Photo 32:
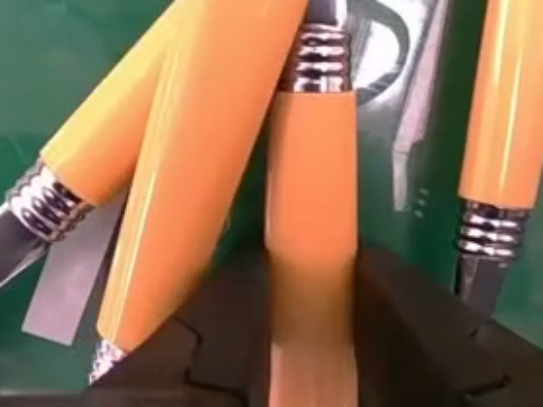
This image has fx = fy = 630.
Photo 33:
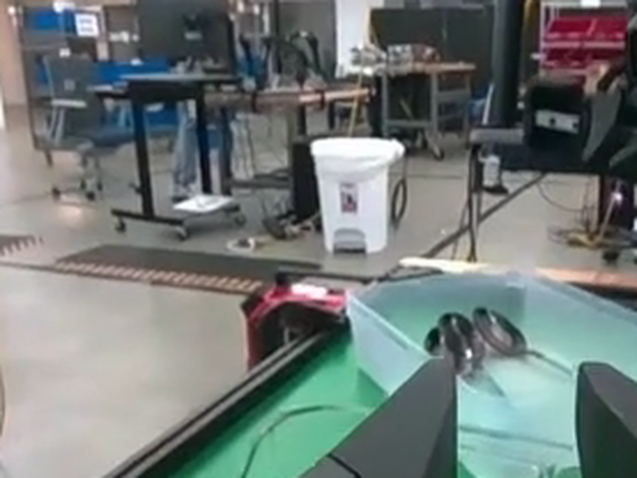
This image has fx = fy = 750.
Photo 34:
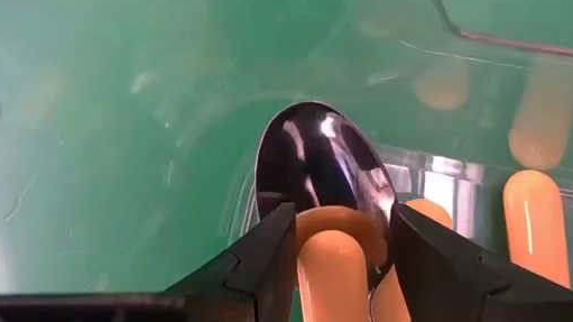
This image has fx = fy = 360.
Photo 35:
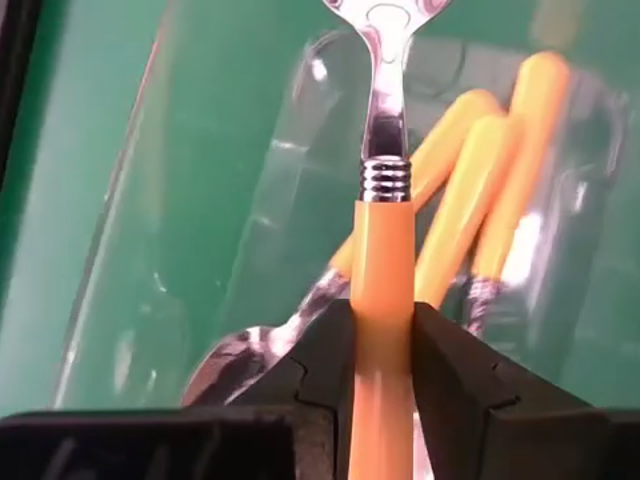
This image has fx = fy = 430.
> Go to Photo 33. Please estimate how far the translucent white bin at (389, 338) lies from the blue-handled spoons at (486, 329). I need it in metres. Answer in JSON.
{"result_m": 0.133}
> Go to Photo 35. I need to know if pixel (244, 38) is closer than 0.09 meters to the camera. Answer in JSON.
{"result": false}
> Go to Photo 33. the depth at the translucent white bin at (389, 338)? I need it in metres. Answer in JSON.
{"result_m": 0.592}
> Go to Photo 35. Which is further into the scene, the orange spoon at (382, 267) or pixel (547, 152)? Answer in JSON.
{"result": "pixel (547, 152)"}
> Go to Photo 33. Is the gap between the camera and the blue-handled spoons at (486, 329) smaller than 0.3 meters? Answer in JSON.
{"result": false}
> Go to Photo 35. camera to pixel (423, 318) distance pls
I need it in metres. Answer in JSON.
{"result_m": 0.093}
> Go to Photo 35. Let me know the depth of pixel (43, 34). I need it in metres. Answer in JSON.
{"result_m": 0.225}
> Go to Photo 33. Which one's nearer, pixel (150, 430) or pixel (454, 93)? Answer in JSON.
{"result": "pixel (150, 430)"}
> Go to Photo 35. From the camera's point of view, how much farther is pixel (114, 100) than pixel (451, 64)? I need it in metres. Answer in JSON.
{"result_m": 0.029}
